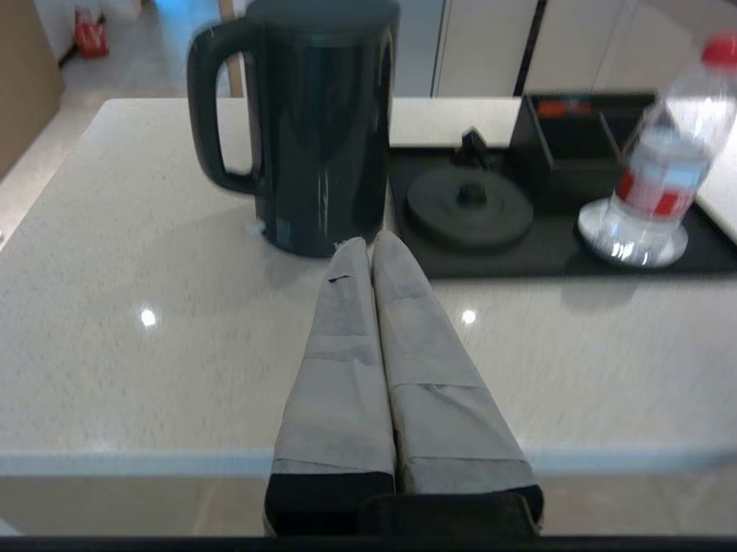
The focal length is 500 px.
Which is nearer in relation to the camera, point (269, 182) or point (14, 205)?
point (269, 182)

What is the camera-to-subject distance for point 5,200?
1929 mm

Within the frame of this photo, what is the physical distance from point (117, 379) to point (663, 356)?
1.553 ft

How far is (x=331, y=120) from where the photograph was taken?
425 millimetres

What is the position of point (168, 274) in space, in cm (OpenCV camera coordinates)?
(-20.2, -0.2, 48.6)

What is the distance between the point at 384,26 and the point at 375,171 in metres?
0.13

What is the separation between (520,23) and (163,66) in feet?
6.81

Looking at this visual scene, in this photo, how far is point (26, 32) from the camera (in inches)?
88.69

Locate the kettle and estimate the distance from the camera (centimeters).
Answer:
(324,130), 42.9 centimeters

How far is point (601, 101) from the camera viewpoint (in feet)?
2.03

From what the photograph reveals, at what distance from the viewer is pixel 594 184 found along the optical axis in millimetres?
575

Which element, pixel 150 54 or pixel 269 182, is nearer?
pixel 269 182

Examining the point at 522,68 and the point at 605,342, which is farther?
the point at 522,68

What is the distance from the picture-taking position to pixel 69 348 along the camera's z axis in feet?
1.36

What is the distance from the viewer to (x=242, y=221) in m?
0.56

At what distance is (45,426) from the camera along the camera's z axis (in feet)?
1.19

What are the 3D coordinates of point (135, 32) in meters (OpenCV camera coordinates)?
(-1.580, -1.653, 3.240)

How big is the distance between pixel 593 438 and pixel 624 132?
389 millimetres
